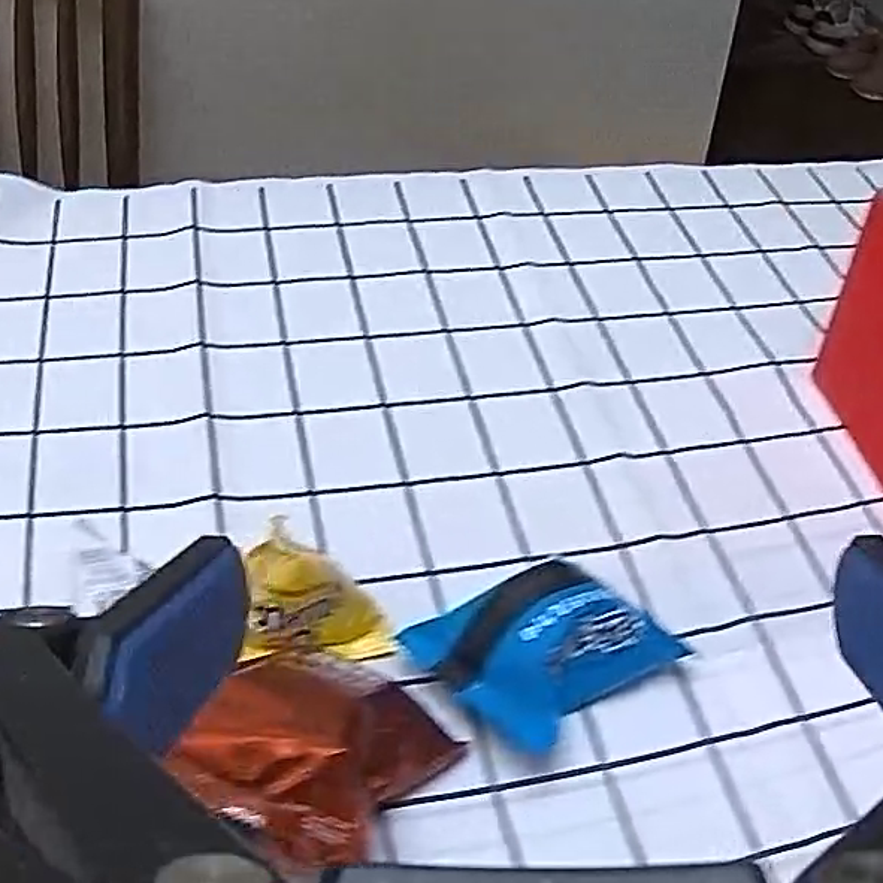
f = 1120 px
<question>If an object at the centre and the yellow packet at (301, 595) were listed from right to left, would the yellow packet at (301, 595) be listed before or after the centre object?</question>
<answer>after</answer>
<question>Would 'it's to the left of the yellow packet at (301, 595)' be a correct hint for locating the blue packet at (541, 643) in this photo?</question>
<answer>no</answer>
